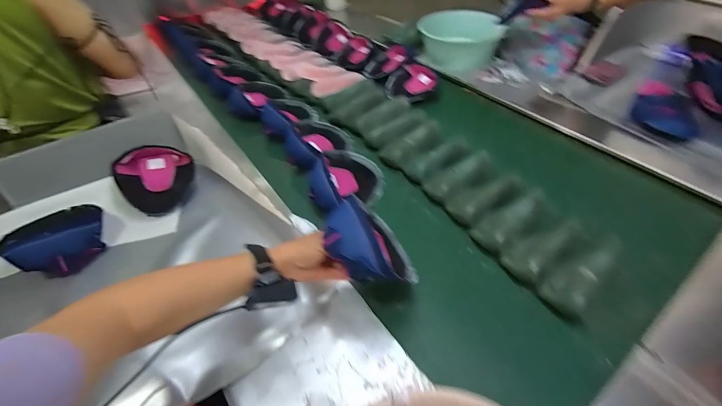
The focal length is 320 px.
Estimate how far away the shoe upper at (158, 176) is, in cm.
75.9
